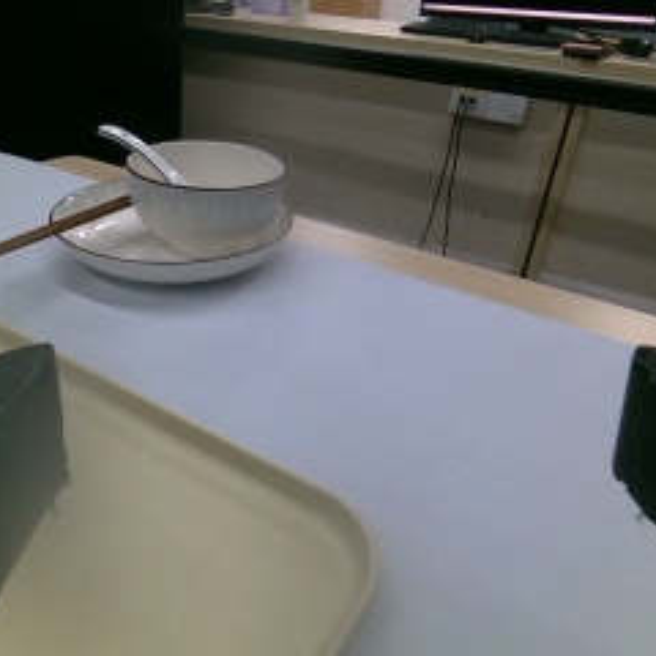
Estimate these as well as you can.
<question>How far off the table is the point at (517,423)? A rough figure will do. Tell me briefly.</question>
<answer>Its height is 0 inches.</answer>
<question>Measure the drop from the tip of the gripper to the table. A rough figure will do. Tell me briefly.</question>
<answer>I'd estimate 5 inches.</answer>
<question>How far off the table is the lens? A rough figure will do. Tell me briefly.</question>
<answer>The camera is at 8 inches.</answer>
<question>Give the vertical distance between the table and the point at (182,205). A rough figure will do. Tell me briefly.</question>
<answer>Its height is 2 inches.</answer>
